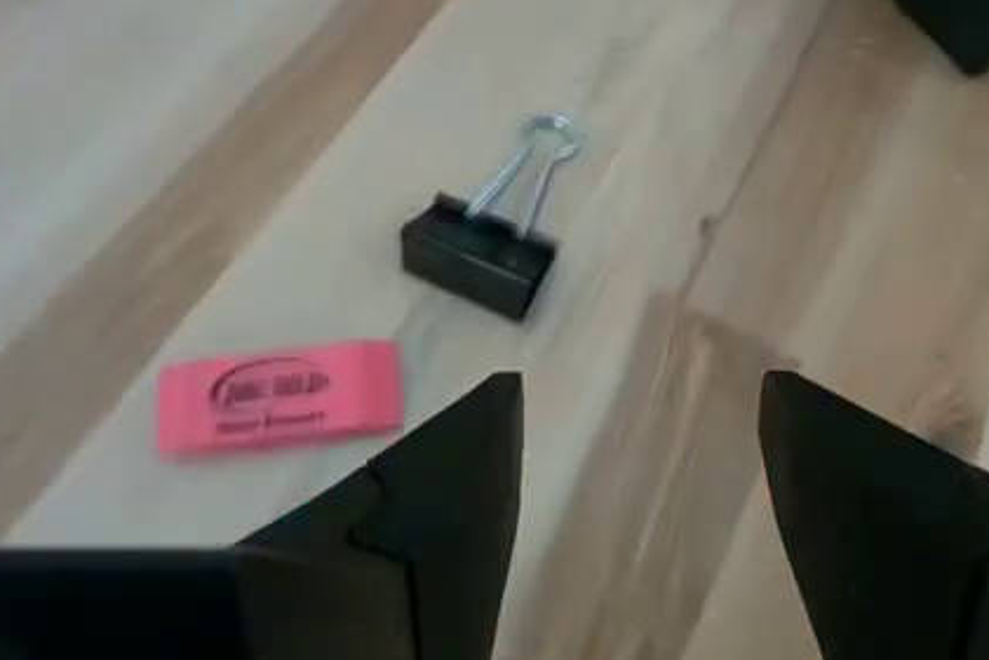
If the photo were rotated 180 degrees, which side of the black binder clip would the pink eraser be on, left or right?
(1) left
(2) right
2
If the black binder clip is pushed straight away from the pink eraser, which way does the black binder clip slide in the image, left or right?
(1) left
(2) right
2
